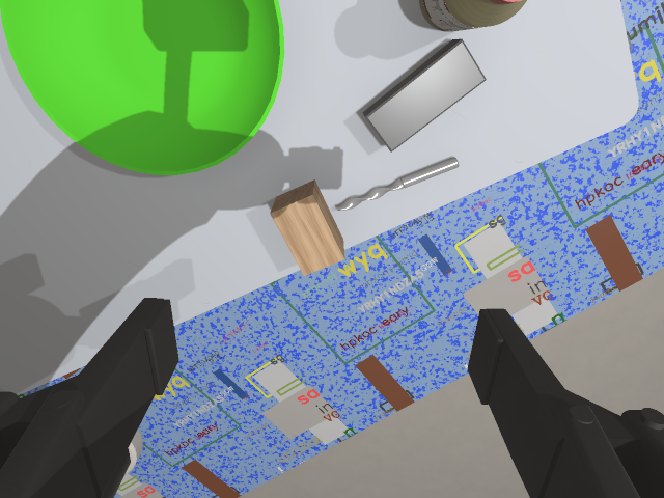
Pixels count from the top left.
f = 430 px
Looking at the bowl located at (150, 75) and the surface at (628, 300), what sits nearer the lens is the bowl located at (150, 75).
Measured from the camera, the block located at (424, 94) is 311 mm away.
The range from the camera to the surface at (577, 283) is 410 mm.
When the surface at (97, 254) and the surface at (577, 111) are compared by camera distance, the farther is the surface at (97, 254).
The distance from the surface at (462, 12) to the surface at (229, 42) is 169 mm.
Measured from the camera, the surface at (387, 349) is 442 mm away.
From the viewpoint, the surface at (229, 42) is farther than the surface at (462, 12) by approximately 80 mm.
